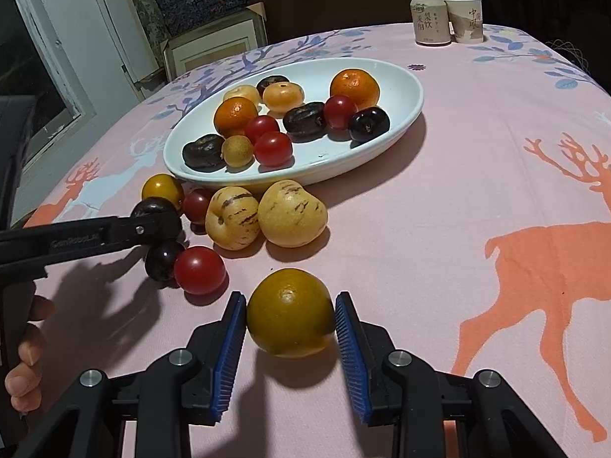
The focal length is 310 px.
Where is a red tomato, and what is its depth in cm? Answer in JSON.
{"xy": [199, 271], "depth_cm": 17.0}
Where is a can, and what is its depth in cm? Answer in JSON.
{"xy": [429, 11], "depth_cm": 36.9}
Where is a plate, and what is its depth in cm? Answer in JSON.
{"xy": [315, 78], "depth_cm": 35.1}
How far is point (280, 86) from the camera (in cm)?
30.2
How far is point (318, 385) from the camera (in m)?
0.126
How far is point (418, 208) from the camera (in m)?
0.183
